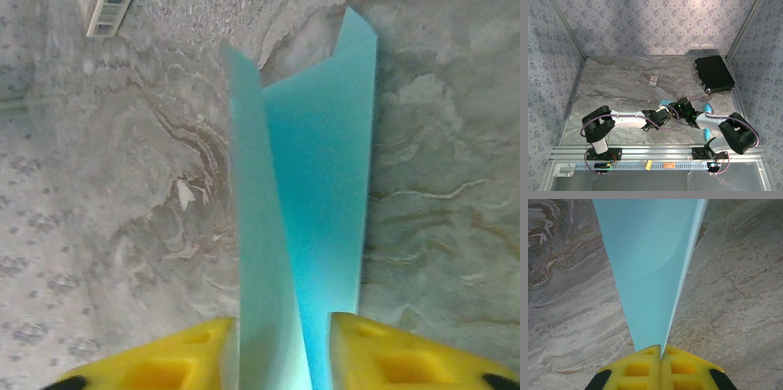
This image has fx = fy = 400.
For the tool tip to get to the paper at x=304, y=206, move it 7 millimetres right, 9 millimetres up and 47 millimetres forward.
